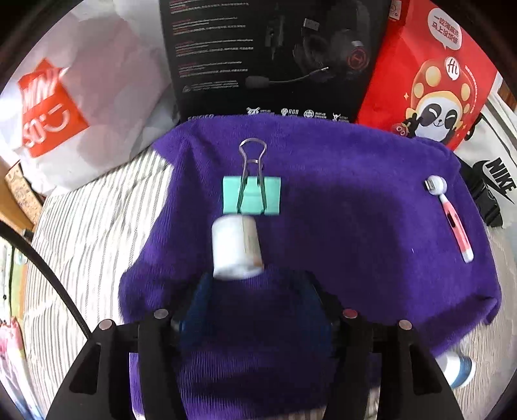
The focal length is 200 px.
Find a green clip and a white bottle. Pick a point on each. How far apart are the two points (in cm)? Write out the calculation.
Green clip: pixel (252, 195), depth ≈ 13.9 cm
White bottle: pixel (234, 249), depth ≈ 10.7 cm
Offset across the image ≈ 3.5 cm
Depth offset = 13.9 - 10.7 = 3.2 cm
Straight-line distance = sqrt(offset across the image^2 + depth offset^2) = sqrt(3.5^2 + 3.2^2) = 4.7 cm
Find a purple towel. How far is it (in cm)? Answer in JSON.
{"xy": [355, 226], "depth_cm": 14.4}
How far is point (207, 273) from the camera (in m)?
0.111
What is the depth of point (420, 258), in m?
0.131
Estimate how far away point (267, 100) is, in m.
0.176
